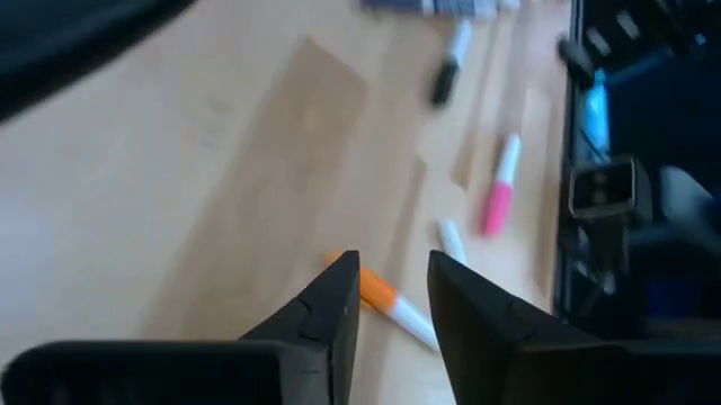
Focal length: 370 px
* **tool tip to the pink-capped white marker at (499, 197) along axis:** 0.128 m
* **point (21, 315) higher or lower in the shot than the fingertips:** lower
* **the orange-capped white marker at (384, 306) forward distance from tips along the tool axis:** 0.052 m
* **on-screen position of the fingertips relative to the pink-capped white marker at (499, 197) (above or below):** below
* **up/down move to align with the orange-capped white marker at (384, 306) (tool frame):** down: 0.050 m
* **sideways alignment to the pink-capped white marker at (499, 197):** right: 0.078 m
